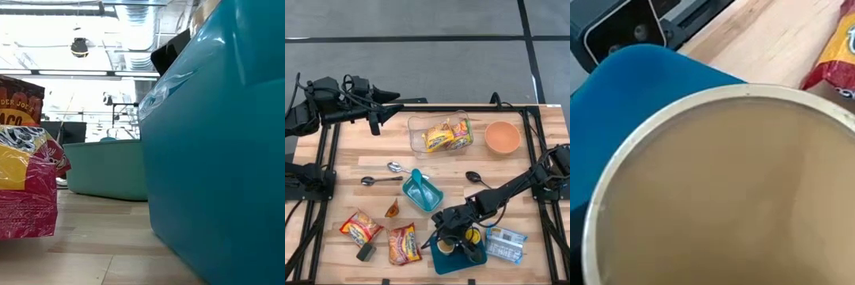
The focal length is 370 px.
The camera is separated from the point at column 790, row 242 by 3 in.
The camera is separated from the point at column 845, row 37 by 7 in.
The camera is separated from the point at column 693, row 111 by 3 in.
The camera is separated from the point at column 756, row 201 by 3 in.
